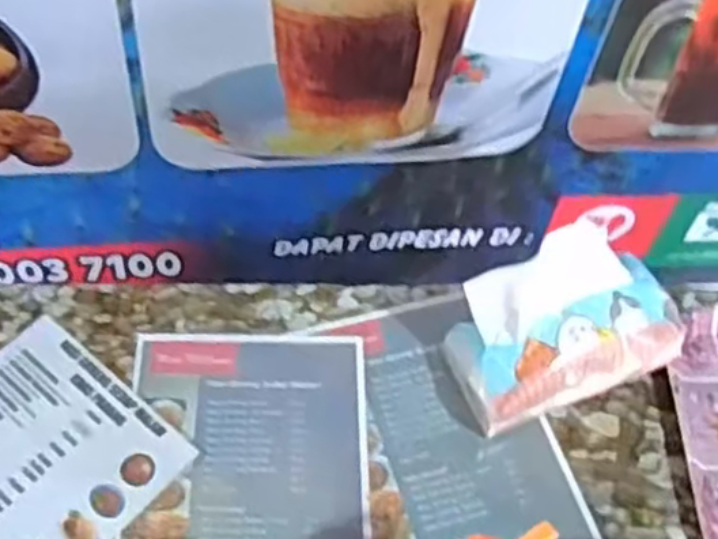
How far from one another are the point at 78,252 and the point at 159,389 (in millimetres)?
667

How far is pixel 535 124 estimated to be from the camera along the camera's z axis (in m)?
1.334

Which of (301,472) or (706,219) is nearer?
(301,472)

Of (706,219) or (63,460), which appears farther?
(706,219)

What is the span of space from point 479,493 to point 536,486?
0.172 ft

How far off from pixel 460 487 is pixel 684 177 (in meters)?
0.837

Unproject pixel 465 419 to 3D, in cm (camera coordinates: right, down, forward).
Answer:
(9.8, 13.9, 85.1)

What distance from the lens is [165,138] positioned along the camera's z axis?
1.254m

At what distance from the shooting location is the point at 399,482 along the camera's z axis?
813 millimetres

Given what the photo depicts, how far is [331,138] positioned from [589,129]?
38.3 cm

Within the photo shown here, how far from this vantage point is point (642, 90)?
1290mm

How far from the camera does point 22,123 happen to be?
1.198 m

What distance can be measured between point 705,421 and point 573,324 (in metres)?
0.171

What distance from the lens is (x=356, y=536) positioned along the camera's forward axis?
78.2 centimetres

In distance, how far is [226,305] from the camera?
892 millimetres

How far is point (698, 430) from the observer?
0.856 metres

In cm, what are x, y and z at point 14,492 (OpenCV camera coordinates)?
(-29.7, 19.1, 77.7)

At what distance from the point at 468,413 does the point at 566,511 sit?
119 millimetres

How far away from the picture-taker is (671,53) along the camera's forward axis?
1244mm

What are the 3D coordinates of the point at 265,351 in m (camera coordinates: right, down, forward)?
(-0.090, 0.079, 0.875)

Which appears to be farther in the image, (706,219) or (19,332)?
(706,219)
